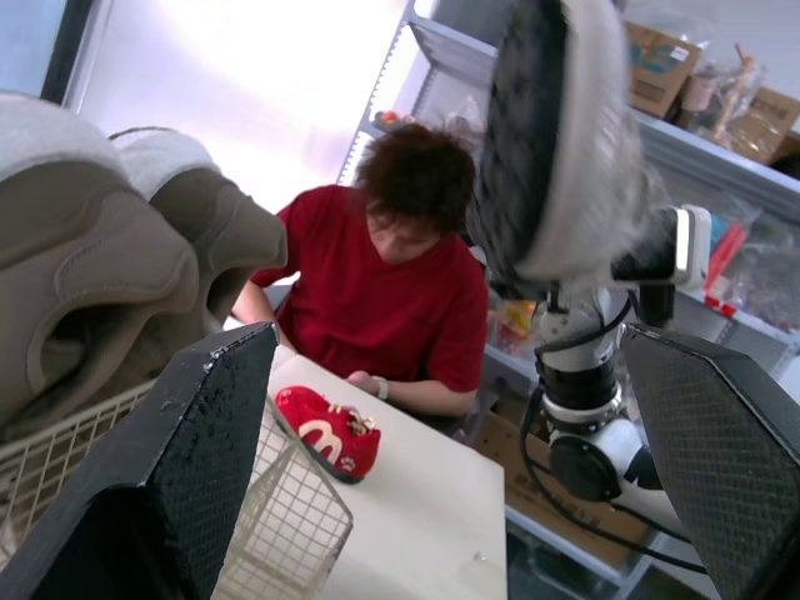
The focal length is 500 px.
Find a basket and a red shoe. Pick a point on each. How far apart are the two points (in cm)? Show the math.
Basket: at (281, 568), depth ≈ 41.2 cm
Red shoe: at (343, 440), depth ≈ 56.2 cm
Offset in the image plane ≈ 7.3 cm
Depth offset = 56.2 − 41.2 = 15.0 cm
Straight-line distance = √(offset in the image plane² + depth offset²) = √(7.3² + 15.0²) = 16.7 cm
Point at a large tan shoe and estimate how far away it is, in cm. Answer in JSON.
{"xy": [93, 263], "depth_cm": 18.6}
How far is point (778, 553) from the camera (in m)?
0.062
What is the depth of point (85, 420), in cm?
23.1
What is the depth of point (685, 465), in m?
0.080
